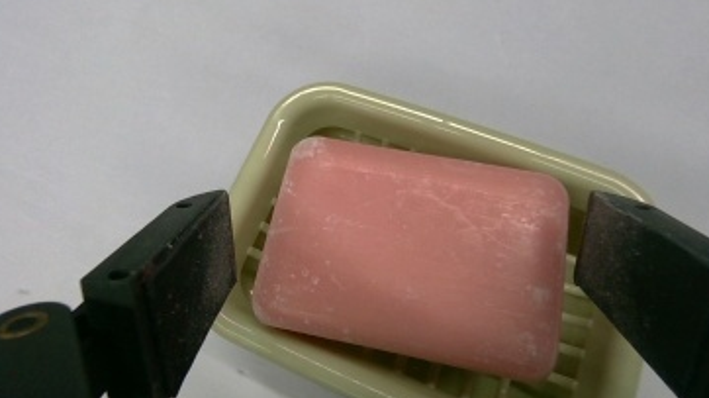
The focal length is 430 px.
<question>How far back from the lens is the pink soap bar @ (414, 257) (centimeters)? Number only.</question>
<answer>10.6</answer>
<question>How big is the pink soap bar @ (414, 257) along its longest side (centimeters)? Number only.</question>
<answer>7.5</answer>
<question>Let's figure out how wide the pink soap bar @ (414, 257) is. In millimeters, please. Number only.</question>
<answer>51</answer>
